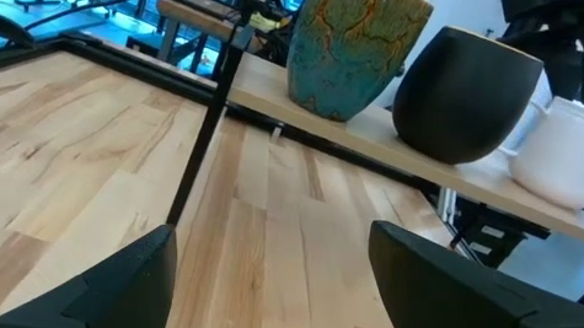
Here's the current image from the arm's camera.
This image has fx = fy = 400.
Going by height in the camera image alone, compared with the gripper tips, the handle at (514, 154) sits higher.
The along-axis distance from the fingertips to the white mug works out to 24.5 cm.
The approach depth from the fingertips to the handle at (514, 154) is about 28.4 cm.
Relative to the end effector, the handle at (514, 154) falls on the right.
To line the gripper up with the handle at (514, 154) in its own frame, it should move 27.1 cm to the right and 6.4 cm down.
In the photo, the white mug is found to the right of the gripper.
